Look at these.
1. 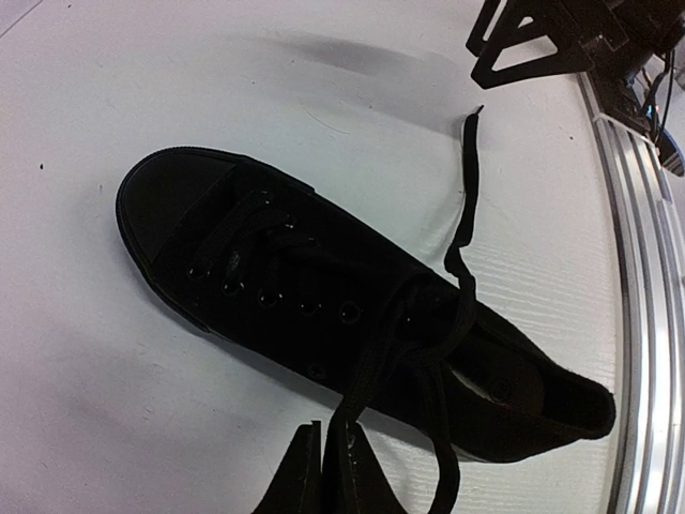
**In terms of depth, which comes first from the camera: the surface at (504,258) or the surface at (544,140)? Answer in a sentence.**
It looks like the surface at (504,258) is nearer.

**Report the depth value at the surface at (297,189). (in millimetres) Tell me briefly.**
Looks like 174 mm.

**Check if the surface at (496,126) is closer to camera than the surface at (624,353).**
nope

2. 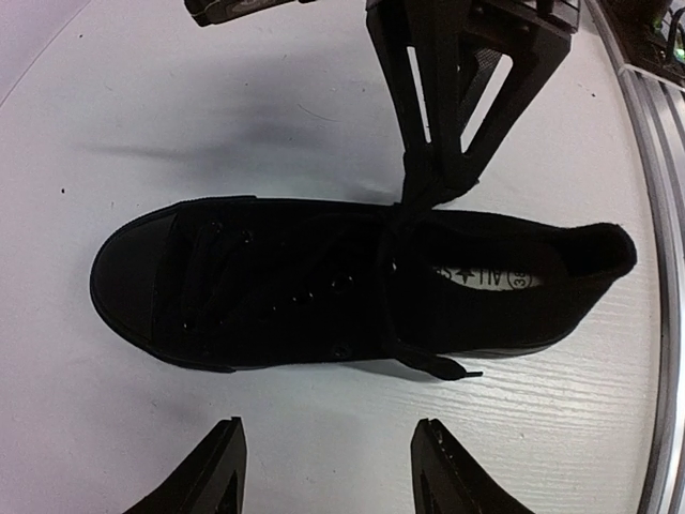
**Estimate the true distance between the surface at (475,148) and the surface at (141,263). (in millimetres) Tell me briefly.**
155 mm or so.

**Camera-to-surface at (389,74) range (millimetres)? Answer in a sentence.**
Its depth is about 144 mm.

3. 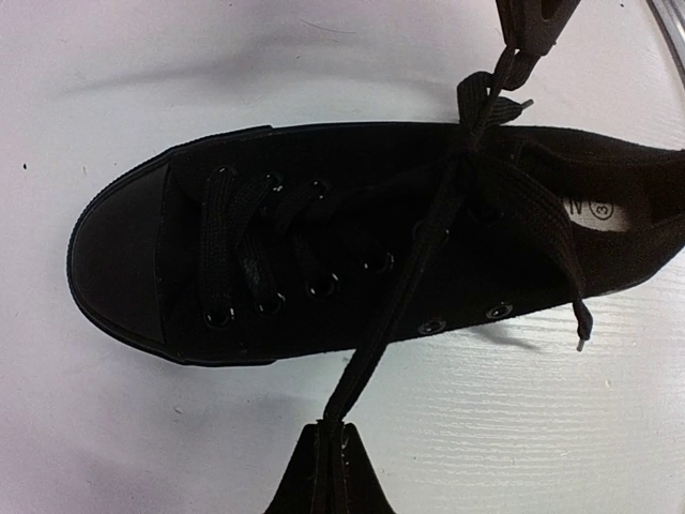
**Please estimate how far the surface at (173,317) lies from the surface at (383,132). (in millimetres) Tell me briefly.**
About 92 mm, straight-line.

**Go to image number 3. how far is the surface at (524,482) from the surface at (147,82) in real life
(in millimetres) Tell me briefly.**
Best guess: 283 mm.

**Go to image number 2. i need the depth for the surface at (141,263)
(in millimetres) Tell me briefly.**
157 mm, roughly.

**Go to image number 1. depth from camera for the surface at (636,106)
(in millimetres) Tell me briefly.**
About 295 mm.

